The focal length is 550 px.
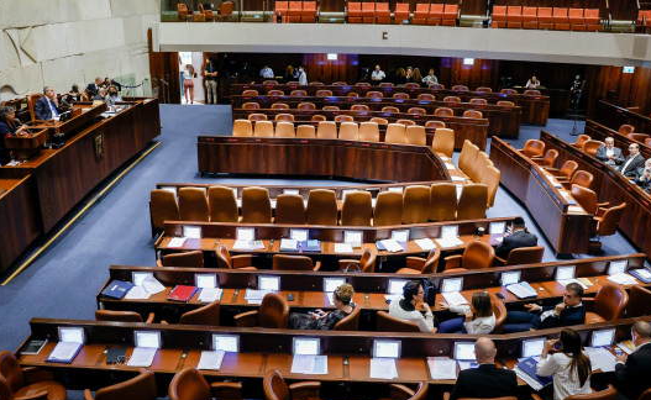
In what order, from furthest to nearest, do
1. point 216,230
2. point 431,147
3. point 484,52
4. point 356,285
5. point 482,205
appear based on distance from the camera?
point 484,52 > point 431,147 > point 482,205 > point 216,230 > point 356,285

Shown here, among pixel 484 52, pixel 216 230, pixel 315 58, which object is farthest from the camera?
pixel 315 58

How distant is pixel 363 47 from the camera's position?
16.9m

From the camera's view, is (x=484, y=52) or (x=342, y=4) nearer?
(x=484, y=52)

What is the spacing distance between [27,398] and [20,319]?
2.28m

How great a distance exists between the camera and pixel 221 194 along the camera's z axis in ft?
25.7

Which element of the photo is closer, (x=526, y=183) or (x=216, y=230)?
(x=216, y=230)

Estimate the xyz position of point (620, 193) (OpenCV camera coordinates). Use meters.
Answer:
(4.71, -0.11, 8.98)

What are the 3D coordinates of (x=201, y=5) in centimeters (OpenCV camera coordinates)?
(-398, -627, 1763)

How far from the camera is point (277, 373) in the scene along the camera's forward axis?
165 inches

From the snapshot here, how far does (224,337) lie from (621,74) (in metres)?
17.1

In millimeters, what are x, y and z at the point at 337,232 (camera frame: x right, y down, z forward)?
(148, 398, 6779)

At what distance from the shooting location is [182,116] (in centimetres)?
1623

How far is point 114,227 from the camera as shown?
8740 mm

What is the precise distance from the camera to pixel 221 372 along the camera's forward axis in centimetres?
449

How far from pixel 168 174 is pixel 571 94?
1303 centimetres

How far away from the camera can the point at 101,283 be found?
7.09 meters

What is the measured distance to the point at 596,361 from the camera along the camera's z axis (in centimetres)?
474

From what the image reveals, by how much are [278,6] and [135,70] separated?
17.7 feet

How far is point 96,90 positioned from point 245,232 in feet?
25.6

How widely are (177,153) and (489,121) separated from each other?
26.2ft

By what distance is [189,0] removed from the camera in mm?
17904

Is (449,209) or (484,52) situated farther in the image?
(484,52)
